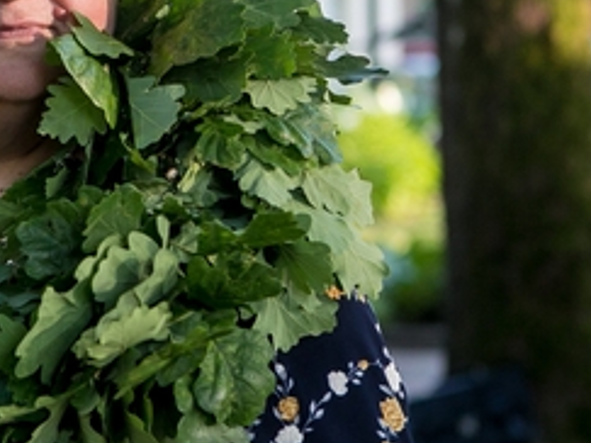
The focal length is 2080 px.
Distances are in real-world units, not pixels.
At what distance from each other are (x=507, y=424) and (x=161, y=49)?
18.4 ft

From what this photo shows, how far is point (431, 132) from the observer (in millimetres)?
22094

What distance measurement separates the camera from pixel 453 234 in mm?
8370

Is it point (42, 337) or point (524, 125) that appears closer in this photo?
point (42, 337)

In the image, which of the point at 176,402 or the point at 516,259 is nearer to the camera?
the point at 176,402

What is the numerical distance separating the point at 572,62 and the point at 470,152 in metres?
0.52

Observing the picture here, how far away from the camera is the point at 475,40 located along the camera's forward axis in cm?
821

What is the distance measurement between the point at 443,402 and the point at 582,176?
45.3 inches

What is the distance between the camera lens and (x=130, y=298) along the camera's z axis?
6.54 feet

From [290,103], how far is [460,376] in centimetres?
611

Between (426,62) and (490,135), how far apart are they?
2072cm

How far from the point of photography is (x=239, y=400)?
1.98 meters

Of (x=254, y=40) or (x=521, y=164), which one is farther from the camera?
(x=521, y=164)

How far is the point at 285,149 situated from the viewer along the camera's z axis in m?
2.18

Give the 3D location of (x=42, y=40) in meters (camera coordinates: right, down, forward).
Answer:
(-0.26, -0.19, 2.12)

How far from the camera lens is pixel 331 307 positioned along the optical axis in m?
2.07

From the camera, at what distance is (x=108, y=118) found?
2.09 metres

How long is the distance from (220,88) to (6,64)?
0.22m

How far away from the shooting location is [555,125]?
8.15m

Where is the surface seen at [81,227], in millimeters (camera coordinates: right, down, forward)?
(-213, 6, 2061)

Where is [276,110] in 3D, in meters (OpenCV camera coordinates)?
(-0.02, -0.12, 2.18)
